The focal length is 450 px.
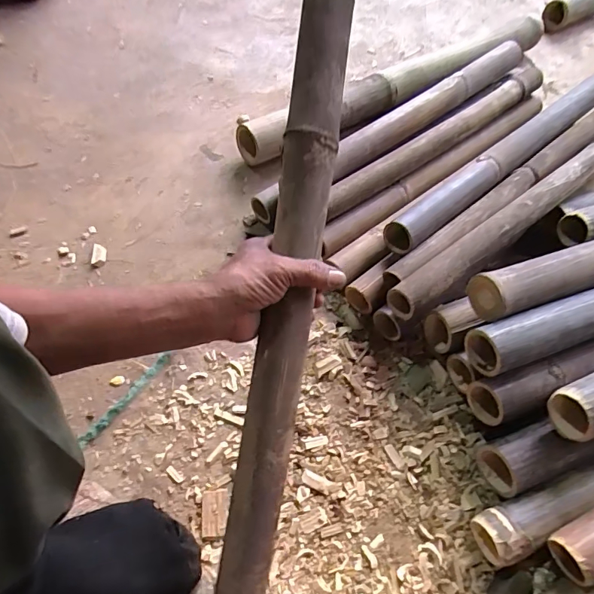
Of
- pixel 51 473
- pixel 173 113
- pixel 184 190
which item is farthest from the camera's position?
pixel 173 113

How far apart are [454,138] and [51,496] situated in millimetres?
862

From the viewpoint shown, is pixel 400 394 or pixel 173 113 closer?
pixel 400 394

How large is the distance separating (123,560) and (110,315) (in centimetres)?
25.2

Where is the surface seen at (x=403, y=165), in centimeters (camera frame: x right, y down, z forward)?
(18.2, -22.3, 79.8)

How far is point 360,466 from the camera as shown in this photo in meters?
0.59

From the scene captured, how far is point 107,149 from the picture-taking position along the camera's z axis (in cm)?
85.3

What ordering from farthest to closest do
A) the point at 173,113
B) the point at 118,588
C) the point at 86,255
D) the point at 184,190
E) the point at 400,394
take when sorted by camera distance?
the point at 173,113 → the point at 184,190 → the point at 86,255 → the point at 400,394 → the point at 118,588

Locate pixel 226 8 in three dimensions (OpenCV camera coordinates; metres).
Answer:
(-0.173, -0.697, 1.146)

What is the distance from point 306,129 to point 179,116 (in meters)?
0.59

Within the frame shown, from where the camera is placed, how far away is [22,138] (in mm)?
863

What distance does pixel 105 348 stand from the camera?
384mm

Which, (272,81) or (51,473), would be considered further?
(272,81)

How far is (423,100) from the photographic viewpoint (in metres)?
0.89

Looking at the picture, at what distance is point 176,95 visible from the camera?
0.97 meters

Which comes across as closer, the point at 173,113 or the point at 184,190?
the point at 184,190

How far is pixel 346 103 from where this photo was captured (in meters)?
0.91

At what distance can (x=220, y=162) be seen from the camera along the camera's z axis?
2.886 ft

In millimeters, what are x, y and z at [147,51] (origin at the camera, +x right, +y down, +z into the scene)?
(-344, -560, 1068)

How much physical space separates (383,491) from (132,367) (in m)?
0.39

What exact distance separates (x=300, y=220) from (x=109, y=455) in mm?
391

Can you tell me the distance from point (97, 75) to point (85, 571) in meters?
0.95

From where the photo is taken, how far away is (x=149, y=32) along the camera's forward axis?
1.07 meters
